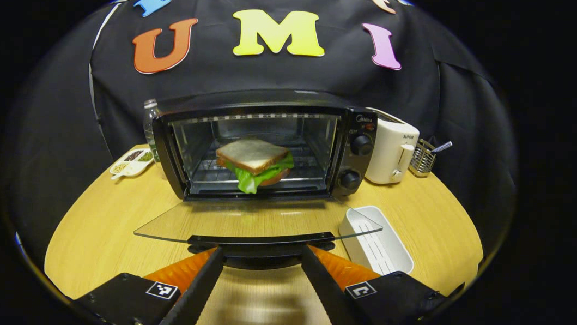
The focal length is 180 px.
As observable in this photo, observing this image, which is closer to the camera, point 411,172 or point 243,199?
point 243,199

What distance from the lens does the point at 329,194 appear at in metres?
0.301

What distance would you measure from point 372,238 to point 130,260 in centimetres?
40.1

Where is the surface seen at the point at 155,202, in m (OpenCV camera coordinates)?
(-0.276, 0.089, 0.275)

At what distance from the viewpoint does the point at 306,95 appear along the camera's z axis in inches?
11.49

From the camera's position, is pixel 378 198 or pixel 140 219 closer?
pixel 140 219

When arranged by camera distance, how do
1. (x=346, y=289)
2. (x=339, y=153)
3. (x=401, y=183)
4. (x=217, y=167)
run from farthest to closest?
(x=401, y=183) > (x=217, y=167) > (x=339, y=153) > (x=346, y=289)

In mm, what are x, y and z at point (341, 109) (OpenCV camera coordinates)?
(74, -82, 223)

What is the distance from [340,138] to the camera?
0.245 meters

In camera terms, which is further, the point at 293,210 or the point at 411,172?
the point at 411,172

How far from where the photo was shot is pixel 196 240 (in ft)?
0.431

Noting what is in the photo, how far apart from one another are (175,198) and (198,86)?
1.516 feet

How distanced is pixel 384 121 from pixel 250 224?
1.119 ft

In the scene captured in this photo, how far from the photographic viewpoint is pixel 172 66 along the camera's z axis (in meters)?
0.446

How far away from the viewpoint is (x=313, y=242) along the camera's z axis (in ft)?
0.470

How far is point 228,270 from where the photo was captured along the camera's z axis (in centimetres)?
18.1

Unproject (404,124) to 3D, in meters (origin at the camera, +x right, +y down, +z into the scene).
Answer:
(0.273, -0.106, 0.331)

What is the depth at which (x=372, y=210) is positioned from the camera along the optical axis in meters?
0.245

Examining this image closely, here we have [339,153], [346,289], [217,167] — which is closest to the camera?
[346,289]

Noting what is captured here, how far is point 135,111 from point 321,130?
2.387 feet

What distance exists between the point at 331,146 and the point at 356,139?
0.041m

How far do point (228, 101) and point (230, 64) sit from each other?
41.2 cm

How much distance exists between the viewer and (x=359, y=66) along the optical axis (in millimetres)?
554
